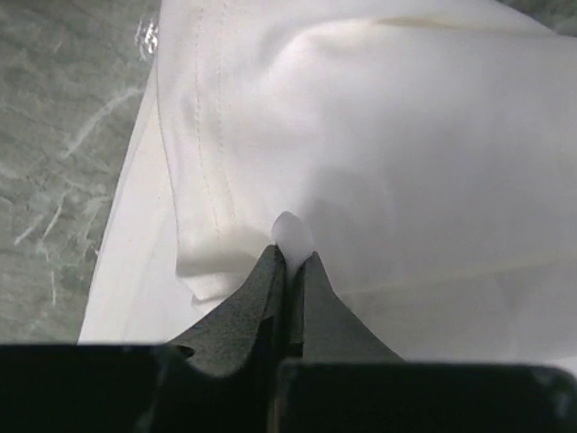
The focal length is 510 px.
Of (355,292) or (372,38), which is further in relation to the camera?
(355,292)

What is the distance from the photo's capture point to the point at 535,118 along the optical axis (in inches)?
6.12

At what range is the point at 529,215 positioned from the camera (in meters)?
0.17

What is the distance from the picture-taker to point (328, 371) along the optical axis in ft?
0.11

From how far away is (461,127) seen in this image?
162mm

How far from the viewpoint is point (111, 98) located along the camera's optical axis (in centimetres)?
18.7

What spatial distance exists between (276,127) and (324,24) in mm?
38

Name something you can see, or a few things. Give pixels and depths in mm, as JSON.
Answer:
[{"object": "hem", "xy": [199, 78], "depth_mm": 175}]

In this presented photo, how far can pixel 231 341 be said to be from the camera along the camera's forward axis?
0.273 feet

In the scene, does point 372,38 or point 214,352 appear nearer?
point 214,352

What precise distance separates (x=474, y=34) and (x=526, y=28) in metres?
0.01

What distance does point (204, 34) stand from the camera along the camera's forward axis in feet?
0.55

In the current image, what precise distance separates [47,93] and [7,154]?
3.6 centimetres

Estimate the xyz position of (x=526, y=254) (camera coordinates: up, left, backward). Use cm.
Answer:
(-1.4, -8.7, -18.2)

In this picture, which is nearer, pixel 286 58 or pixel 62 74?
pixel 286 58

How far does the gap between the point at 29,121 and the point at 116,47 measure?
51 mm

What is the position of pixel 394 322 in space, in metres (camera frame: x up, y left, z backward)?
(-0.043, -0.043, -0.207)

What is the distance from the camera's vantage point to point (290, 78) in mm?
167
